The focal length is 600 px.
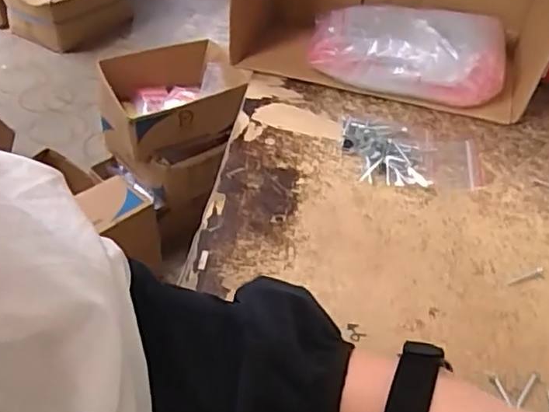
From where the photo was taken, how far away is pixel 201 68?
149.5cm

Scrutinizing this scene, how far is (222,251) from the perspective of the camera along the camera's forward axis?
0.482 metres

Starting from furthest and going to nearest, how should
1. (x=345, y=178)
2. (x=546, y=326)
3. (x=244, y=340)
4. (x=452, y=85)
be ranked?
(x=452, y=85)
(x=345, y=178)
(x=546, y=326)
(x=244, y=340)

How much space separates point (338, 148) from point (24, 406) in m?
0.382

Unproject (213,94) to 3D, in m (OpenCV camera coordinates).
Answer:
(-0.144, -0.264, 1.428)

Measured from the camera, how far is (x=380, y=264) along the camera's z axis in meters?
0.484

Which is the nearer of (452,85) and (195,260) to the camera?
(195,260)

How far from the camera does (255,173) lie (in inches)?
21.90

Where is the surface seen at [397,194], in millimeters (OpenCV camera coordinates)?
(111, -10, 546)

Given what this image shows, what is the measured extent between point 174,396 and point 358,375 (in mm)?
98

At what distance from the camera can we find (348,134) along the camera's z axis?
1.922 feet

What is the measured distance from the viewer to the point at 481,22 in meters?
0.655

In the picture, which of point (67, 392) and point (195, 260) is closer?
point (67, 392)

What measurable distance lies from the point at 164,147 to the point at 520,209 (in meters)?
0.979

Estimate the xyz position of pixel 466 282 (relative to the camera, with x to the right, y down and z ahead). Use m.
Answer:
(0.150, 0.060, 0.476)

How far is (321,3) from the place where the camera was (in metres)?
0.850

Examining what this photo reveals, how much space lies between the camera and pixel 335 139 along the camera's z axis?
0.599m

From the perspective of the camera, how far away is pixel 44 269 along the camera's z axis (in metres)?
0.256

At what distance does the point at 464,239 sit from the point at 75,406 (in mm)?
347

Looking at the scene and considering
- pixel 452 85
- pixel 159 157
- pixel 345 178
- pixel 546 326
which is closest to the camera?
pixel 546 326

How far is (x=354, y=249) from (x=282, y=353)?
0.198 m

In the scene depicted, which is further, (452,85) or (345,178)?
(452,85)

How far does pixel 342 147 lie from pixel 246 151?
93 millimetres
